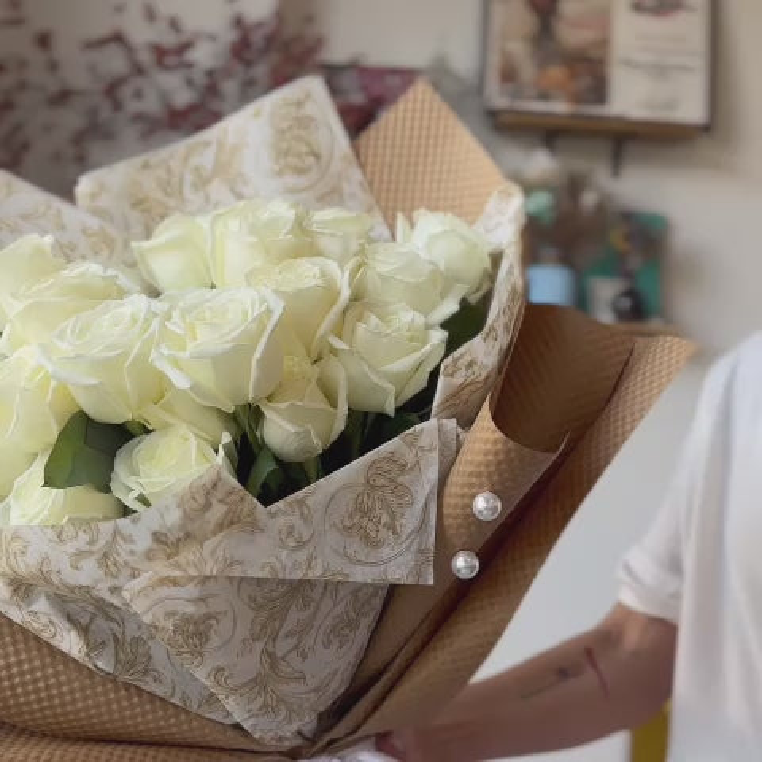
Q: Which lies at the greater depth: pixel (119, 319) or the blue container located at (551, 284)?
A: The blue container located at (551, 284).
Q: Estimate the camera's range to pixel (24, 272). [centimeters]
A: Approximately 88.9 cm.
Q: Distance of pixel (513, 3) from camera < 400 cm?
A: yep
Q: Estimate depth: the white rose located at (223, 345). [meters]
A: The depth is 0.819 m.
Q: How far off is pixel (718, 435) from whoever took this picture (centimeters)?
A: Approximately 147.1 cm.
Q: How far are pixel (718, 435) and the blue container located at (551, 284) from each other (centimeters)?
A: Just about 71.4 cm.
